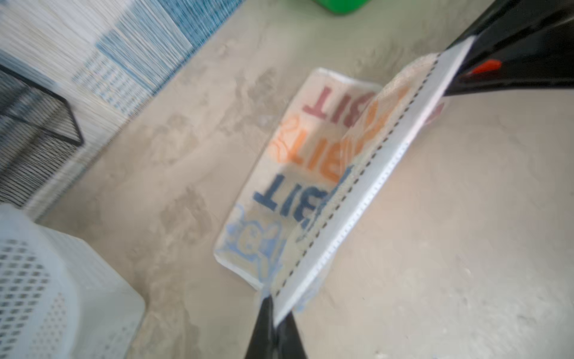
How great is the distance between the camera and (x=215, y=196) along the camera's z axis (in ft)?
0.920

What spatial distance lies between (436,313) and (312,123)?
8.46 inches

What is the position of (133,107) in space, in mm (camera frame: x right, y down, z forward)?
(-301, -130, 425)

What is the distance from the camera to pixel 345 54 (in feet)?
0.923

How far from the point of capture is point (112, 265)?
0.305 m

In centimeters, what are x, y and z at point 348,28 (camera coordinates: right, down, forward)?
(10.6, -19.7, 29.3)

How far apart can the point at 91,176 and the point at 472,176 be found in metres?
0.585

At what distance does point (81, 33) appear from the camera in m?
0.322

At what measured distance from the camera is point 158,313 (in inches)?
10.01

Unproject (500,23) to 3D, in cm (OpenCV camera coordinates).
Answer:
(10.3, -6.4, 9.2)

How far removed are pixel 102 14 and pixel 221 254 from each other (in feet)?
1.325

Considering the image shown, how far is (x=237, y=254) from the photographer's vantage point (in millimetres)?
244

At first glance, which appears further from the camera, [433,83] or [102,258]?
[102,258]

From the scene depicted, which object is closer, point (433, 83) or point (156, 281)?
point (433, 83)

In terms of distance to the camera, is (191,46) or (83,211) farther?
(191,46)

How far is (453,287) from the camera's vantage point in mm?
170

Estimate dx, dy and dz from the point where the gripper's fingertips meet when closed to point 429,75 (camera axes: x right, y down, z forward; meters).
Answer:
(0.083, -0.099, 0.013)

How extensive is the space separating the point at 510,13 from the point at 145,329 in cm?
40.2

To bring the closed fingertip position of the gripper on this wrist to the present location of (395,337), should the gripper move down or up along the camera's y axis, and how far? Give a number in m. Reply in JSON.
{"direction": "down", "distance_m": 0.081}

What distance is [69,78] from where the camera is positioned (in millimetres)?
344

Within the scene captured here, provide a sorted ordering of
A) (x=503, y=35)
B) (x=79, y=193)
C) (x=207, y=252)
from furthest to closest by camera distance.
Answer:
(x=79, y=193)
(x=207, y=252)
(x=503, y=35)

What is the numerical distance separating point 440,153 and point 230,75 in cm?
31.7

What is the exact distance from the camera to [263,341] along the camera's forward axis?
6.4 centimetres

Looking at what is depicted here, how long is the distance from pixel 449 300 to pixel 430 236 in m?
0.048

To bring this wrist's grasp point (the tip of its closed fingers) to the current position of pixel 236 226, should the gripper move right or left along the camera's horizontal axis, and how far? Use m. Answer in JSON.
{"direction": "left", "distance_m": 0.049}

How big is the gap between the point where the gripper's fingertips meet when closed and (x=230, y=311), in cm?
16.9

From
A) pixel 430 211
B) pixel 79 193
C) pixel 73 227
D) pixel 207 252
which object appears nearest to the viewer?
pixel 430 211
